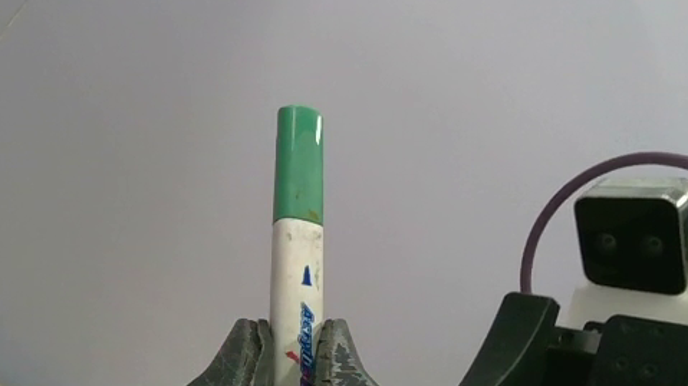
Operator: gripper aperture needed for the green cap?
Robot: Side to side, the width of the green cap is about 1.1 cm.
